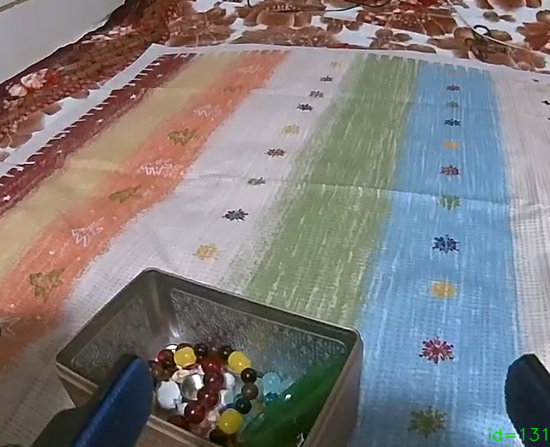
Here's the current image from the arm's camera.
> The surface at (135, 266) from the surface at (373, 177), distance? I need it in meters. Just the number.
0.246
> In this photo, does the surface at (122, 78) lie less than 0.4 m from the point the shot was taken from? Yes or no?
No
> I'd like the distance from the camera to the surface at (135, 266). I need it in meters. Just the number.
0.387
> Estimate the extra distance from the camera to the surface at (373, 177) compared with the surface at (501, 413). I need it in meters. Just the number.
0.228
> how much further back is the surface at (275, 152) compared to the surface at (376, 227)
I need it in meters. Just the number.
0.118
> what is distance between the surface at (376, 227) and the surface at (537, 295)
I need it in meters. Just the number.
0.151
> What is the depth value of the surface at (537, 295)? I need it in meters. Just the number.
0.316
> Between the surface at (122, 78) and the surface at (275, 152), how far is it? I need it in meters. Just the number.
0.443
